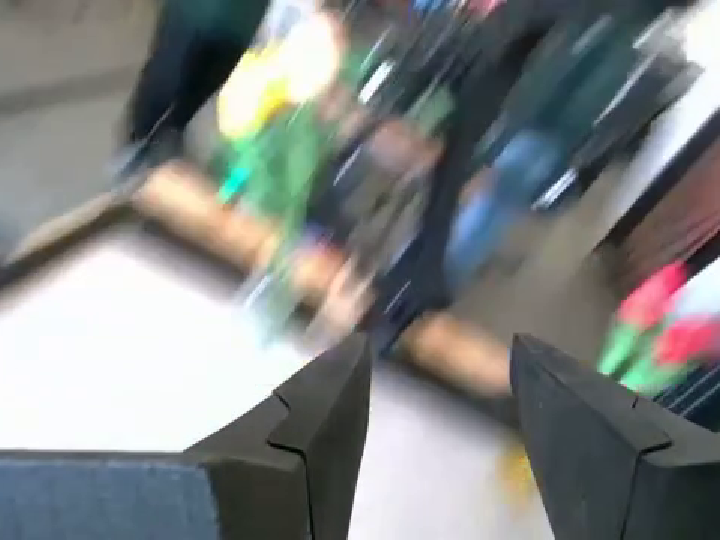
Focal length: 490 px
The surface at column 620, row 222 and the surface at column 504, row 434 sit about 3875 millimeters from each other.
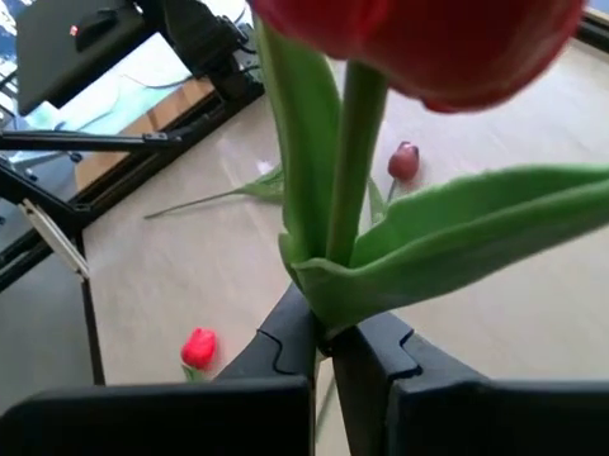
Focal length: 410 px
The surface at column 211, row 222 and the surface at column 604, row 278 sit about 458 millimeters from each other.
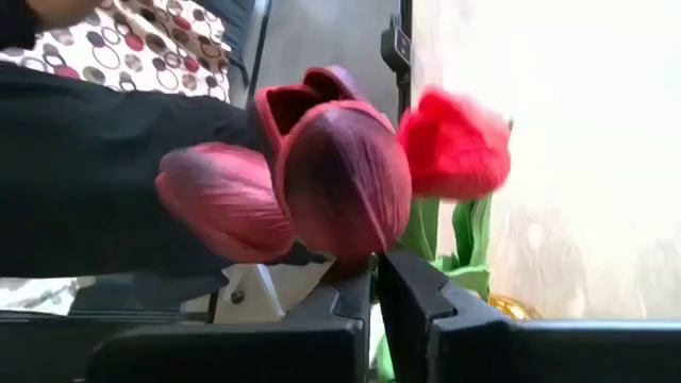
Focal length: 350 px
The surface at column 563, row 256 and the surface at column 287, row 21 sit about 2447 millimeters from each other.
